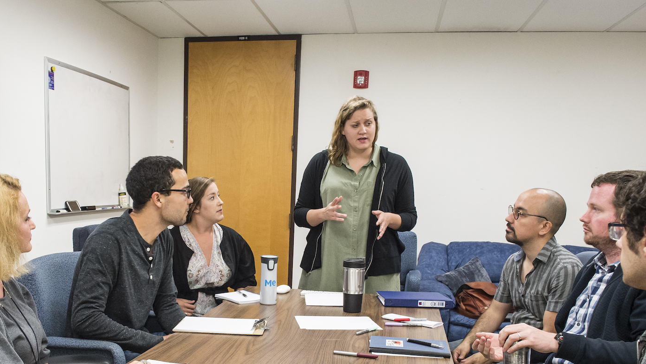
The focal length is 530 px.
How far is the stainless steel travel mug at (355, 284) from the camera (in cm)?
187.2
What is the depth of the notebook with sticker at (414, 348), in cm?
146.7
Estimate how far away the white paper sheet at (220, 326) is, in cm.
167.9
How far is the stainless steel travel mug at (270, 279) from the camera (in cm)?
201.4
